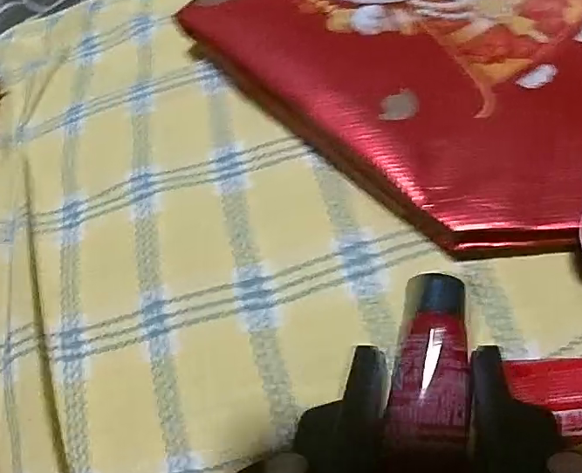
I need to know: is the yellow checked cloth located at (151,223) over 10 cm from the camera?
Yes.

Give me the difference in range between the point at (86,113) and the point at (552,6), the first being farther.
By about 4.0 cm.

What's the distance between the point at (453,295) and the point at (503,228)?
Straight line: 2.3 cm.

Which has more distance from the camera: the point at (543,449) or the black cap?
Farther: the black cap

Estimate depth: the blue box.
No blue box in view, so I can't say.

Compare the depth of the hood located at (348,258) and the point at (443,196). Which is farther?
I can't find the hood in this picture.

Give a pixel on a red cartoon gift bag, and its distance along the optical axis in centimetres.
(430,40), 15.7 cm

